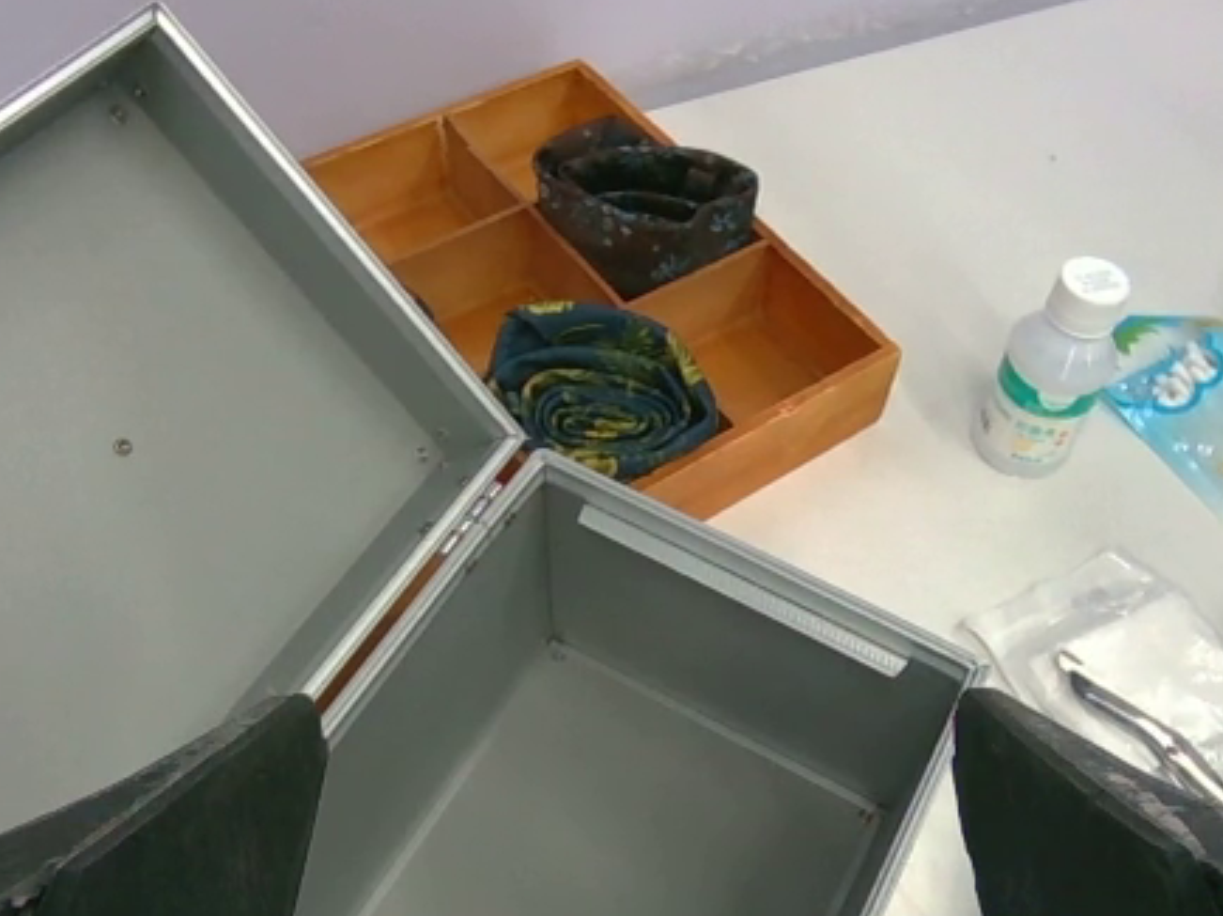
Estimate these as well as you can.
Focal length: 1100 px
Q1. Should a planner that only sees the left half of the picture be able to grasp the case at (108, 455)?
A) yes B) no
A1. A

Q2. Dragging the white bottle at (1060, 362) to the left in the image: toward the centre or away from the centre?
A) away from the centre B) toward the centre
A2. B

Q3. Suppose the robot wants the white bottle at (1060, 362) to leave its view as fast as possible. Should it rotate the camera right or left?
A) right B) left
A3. B

